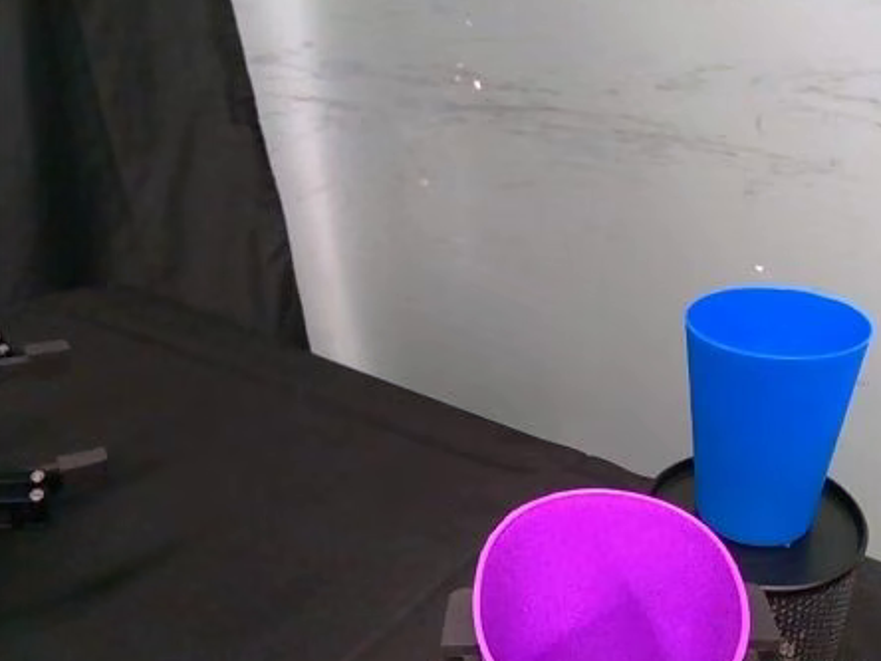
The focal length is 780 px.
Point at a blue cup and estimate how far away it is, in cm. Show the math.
Position in the image: (786, 396)
Opposite edges: (691, 390), (837, 436)
Apparent span = sqrt((837 - 691)^2 + (436 - 390)^2) = 153 px
True span ≈ 5.2 cm
Distance = focal length * true span / apparent span = 780 * 5.2 / 153 = 26.5 cm
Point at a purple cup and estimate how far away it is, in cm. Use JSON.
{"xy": [612, 610], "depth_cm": 17.1}
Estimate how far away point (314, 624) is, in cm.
38.7
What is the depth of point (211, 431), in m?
0.55
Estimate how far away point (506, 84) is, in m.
0.81
